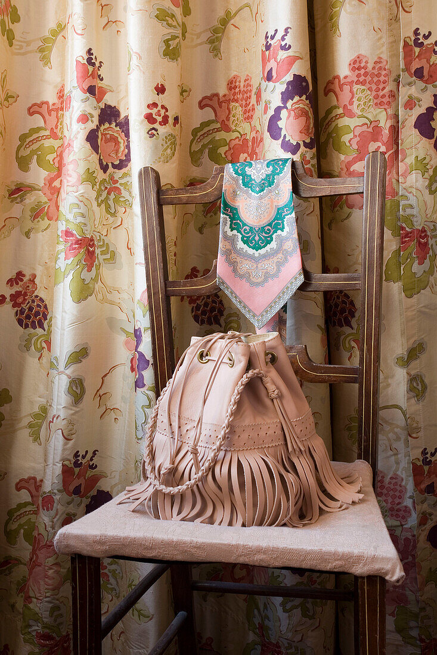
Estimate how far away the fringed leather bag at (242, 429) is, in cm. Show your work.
Opposite edges: (121, 499), (362, 498)
Physical size ≈ 29.5 cm
Size in pixels = √((362 - 121)² + (499 - 498)²) = 241 px
Focal length ≈ 530 px
Depth = focal length × physical size / size in pixels = 530 × 29.5 / 241 = 64.9 cm
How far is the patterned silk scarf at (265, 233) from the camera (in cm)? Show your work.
Opposite edges: (242, 161), (259, 329)
Physical size ≈ 27.3 cm
Size in pixels = √((259 - 242)² + (329 - 161)²) = 169 px
Depth = focal length × physical size / size in pixels = 530 × 27.3 / 169 = 85.6 cm
